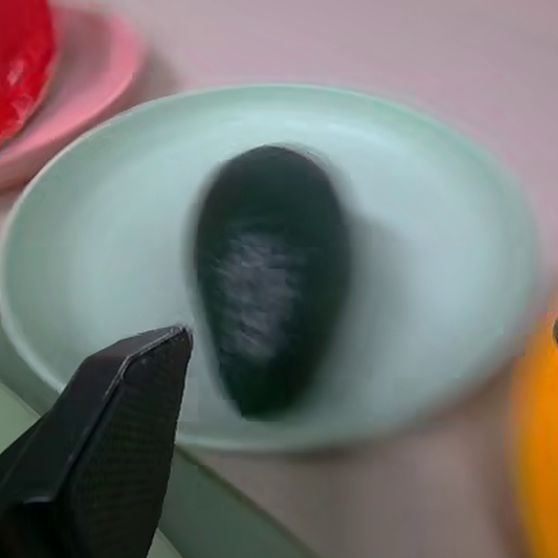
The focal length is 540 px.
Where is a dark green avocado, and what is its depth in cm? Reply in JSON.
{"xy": [272, 231], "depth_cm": 16.0}
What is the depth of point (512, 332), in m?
0.176
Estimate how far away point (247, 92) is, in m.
0.260
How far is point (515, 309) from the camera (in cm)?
18.0
